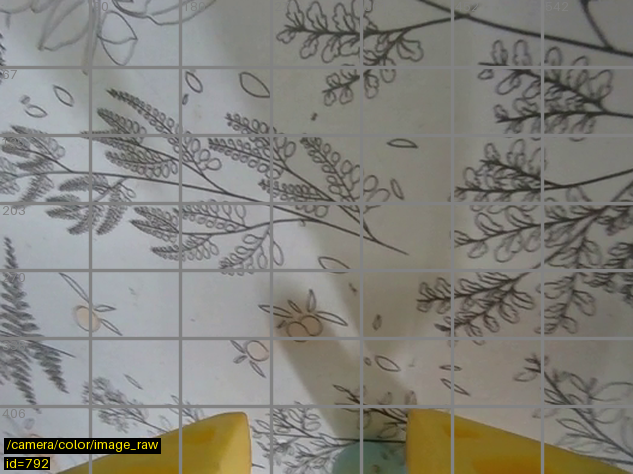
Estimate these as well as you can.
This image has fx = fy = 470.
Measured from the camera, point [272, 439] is 11.6 cm away.
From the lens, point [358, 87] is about 8.1 cm away.
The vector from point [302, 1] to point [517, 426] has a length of 8.8 cm.
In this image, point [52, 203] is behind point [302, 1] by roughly 3.7 cm.
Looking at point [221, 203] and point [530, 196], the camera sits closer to point [530, 196].
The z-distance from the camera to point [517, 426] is 9.0 cm.
